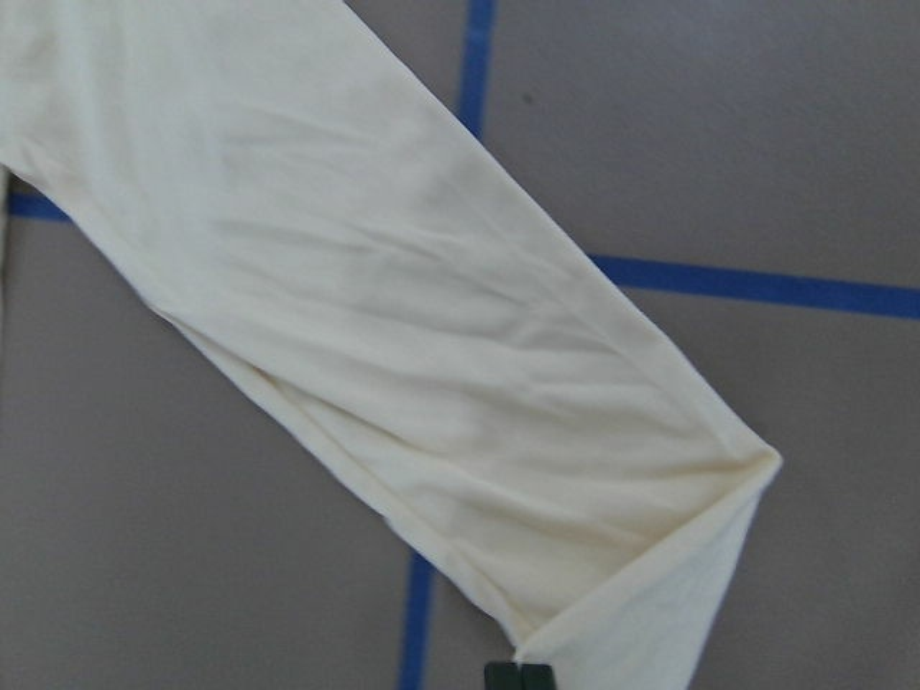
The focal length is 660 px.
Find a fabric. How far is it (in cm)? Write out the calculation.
Position in the image: (282, 193)
Opposite edges: (273, 415), (505, 174)
Size in pixels = sqrt((505 - 273)^2 + (415 - 174)^2) = 335 px
True size ≈ 13.0 cm
Depth = focal length * true size / size in pixels = 660 * 13.0 / 335 = 25.6 cm
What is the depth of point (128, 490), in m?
0.28
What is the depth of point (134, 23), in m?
0.26
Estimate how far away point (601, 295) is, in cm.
23.8
